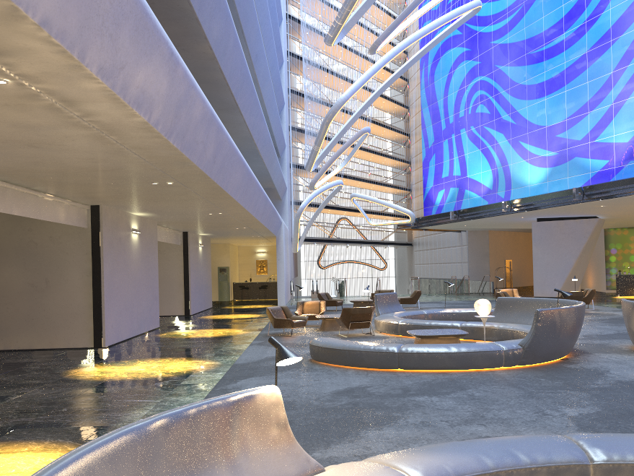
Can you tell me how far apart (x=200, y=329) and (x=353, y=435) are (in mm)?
13839

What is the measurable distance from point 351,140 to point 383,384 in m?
21.4

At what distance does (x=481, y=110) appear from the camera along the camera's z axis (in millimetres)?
34967

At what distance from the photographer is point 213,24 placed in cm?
1183

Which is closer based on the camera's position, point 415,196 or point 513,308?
point 513,308

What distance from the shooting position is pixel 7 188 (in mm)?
11513

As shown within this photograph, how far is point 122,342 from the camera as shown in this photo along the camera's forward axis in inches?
655

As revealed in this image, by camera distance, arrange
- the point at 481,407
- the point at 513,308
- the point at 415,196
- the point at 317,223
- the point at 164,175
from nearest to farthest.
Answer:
the point at 481,407 < the point at 164,175 < the point at 513,308 < the point at 317,223 < the point at 415,196

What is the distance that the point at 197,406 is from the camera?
12.1 ft

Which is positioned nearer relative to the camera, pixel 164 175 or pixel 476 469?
pixel 476 469

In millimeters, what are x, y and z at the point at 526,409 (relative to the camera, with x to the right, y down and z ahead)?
(2518, 2059, 7548)

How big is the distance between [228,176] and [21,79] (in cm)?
760

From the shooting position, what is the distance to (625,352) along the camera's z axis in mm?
12060

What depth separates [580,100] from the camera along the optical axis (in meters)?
27.5

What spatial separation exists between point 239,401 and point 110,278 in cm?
1288

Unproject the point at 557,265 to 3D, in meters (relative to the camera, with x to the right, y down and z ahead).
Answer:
(12.30, 1.40, 32.40)

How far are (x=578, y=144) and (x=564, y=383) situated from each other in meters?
20.9

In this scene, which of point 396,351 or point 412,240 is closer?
point 396,351

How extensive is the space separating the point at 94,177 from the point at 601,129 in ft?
71.9

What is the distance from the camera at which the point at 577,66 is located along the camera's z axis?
27.7m

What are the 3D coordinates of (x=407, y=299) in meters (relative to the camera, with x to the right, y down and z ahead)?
(3.74, 2.55, 26.38)

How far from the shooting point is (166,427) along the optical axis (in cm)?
340

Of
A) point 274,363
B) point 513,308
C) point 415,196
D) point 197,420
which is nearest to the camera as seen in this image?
point 197,420
